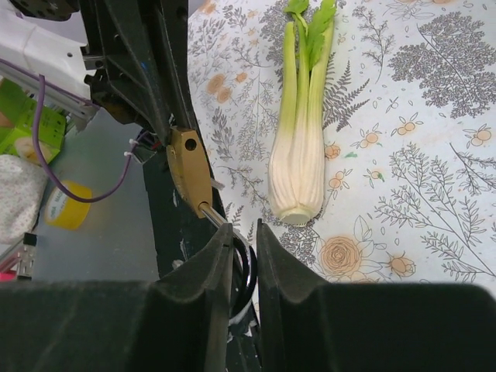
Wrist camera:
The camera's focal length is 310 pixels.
Counting only the direction the gripper points, the brass padlock seen at (188,167) is ahead of the jaw tips by 55 millimetres.
Laterally, the brass padlock seen at (188,167) lies away from the gripper tips by 37 millimetres left.
Measured from the camera, the pale celery-like toy vegetable seen at (301,147) is 321 millimetres away.
Relative to the end effector, the pale celery-like toy vegetable seen at (301,147) falls on the right.
